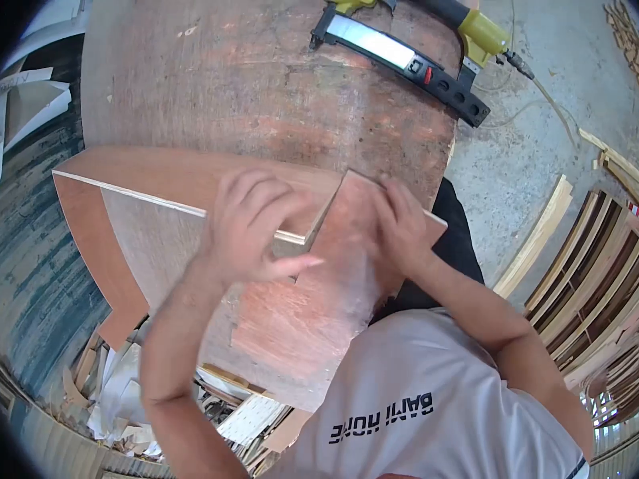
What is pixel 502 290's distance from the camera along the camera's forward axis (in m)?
1.232

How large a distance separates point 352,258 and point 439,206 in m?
0.392

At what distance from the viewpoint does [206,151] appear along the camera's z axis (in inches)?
17.97

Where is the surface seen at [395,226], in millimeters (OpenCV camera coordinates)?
(114, -19, 358)

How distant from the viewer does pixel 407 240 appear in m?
0.357

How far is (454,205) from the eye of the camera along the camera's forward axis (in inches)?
30.42

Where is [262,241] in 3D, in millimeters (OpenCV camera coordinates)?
(-53, 1, 225)

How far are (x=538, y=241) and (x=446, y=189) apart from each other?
82.3 centimetres

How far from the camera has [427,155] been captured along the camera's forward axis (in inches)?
13.90

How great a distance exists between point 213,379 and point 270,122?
1.714 m

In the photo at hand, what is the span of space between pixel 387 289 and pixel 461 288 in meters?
0.210

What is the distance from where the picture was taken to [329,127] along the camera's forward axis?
374 millimetres

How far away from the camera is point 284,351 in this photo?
814 mm

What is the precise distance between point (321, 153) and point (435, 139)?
0.194 meters

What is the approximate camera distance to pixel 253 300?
683mm

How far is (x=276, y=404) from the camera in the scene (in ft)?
5.754

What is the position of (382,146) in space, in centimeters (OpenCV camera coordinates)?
(10.0, -15.1, 36.6)
